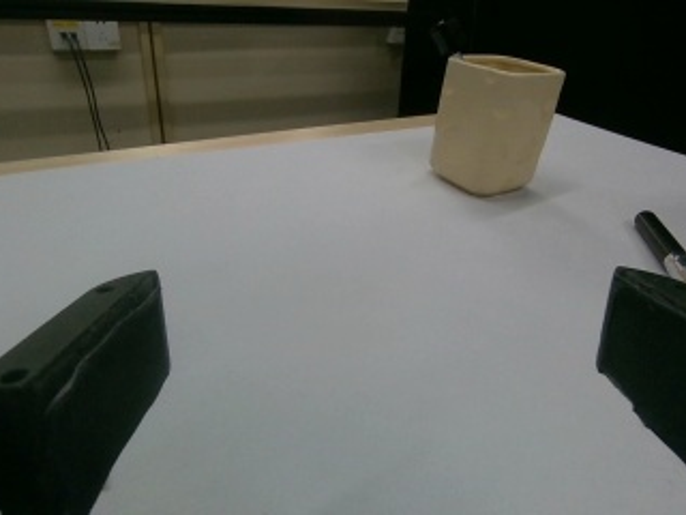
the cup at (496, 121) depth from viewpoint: 38 centimeters
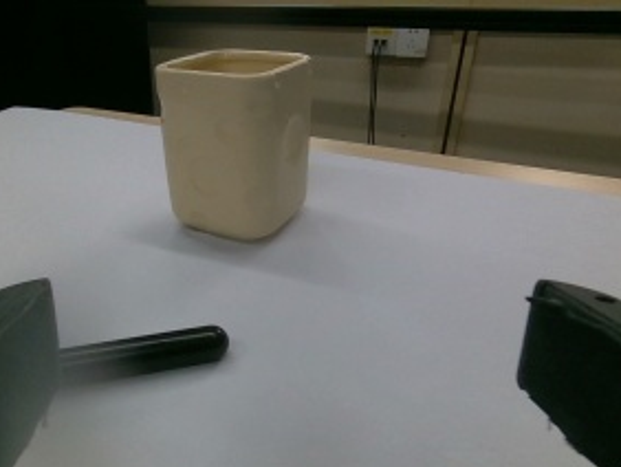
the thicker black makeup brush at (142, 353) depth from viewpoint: 22 centimeters
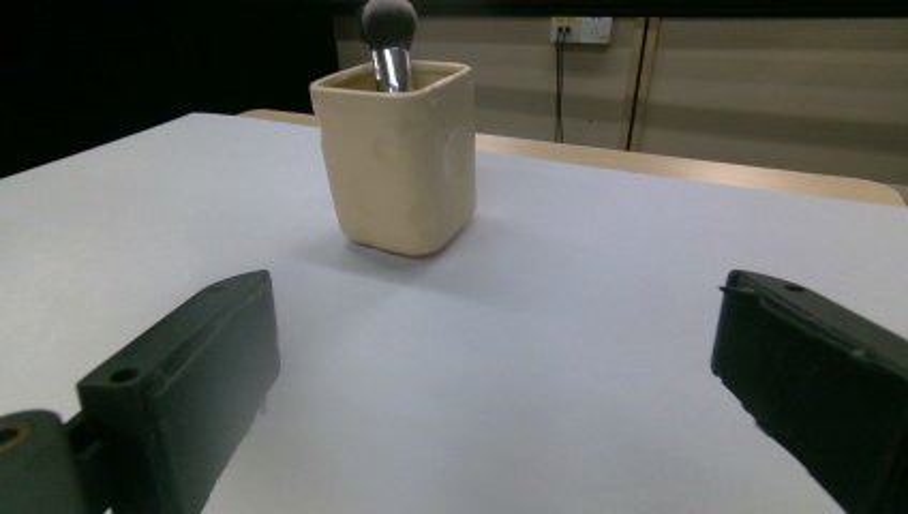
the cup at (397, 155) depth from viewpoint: 26 centimeters
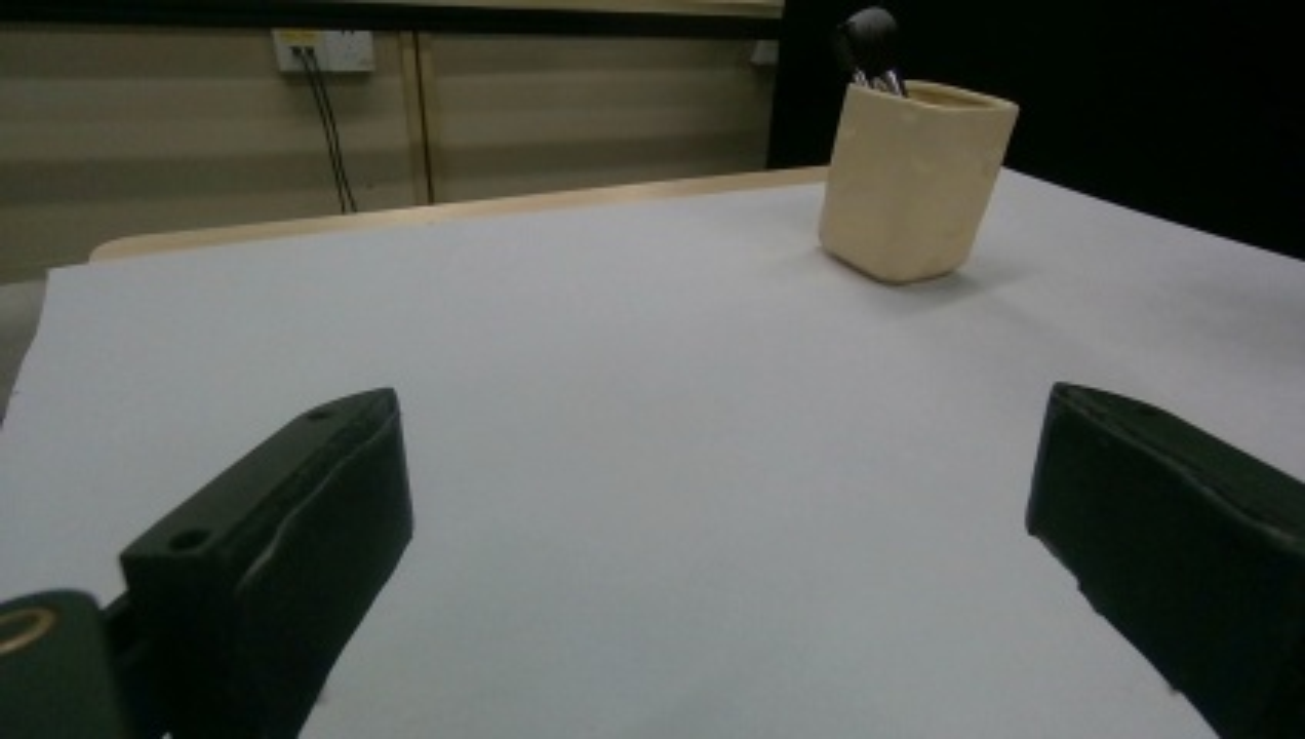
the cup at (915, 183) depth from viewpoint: 38 centimeters
